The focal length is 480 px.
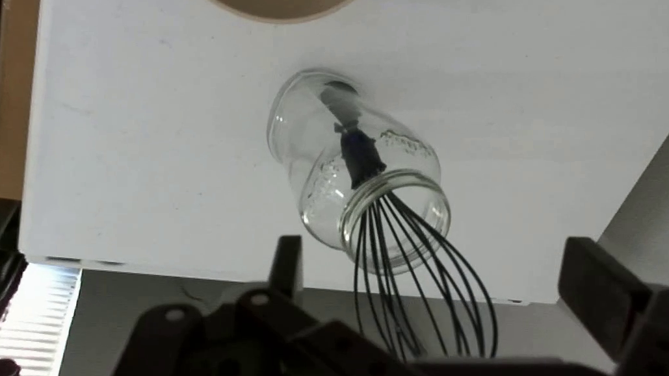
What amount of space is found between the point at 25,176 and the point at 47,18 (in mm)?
121

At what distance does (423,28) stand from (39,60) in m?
0.280

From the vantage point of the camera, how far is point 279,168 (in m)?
0.416

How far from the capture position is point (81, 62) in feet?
1.092

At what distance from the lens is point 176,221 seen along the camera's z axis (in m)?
0.413

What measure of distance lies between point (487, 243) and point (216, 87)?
0.341 meters

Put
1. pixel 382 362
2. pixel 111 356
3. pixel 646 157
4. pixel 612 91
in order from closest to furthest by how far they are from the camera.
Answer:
pixel 382 362
pixel 612 91
pixel 646 157
pixel 111 356

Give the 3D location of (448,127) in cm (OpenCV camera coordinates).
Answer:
(10.6, -5.6, 44.3)

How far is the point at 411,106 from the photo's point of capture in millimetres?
422

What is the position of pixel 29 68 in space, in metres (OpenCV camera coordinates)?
(-0.215, -0.085, 0.346)

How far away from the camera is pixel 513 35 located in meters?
0.415

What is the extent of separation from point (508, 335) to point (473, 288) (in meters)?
0.430

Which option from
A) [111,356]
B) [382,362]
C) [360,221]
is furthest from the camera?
[111,356]

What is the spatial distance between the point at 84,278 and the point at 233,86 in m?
0.781

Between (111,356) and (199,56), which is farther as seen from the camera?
(111,356)

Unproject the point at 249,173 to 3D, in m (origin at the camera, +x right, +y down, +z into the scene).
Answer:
(-0.072, -0.012, 0.410)

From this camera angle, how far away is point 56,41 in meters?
0.323

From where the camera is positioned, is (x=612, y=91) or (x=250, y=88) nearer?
(x=250, y=88)

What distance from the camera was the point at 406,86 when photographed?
411 millimetres

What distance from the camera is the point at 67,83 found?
0.337 metres

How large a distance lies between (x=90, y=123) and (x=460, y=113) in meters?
0.308

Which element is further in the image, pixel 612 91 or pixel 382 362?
pixel 612 91

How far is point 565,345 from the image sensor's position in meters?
0.814
